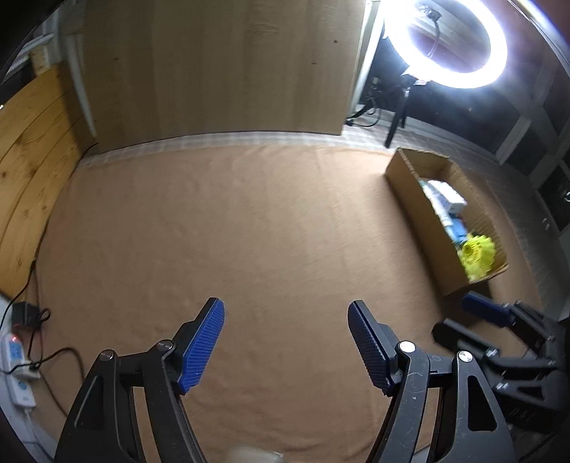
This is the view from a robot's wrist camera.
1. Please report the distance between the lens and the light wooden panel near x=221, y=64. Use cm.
28 cm
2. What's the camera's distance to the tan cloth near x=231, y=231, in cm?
28 cm
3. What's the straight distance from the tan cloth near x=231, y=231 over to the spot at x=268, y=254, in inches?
2 in
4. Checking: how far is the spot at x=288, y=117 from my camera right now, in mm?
394 mm
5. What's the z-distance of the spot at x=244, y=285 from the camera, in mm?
251 mm
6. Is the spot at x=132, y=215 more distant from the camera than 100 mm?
yes
